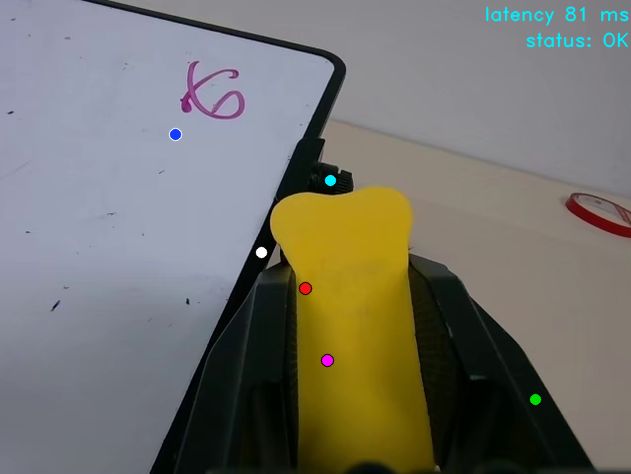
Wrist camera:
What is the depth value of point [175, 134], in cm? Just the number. 14.1
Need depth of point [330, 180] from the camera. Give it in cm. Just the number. 14.0
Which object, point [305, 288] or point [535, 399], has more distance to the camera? point [305, 288]
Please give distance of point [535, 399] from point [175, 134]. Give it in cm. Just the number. 13.2
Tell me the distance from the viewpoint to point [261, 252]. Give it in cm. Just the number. 11.9
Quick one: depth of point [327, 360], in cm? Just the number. 8.5
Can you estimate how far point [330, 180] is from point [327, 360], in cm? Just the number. 7.2
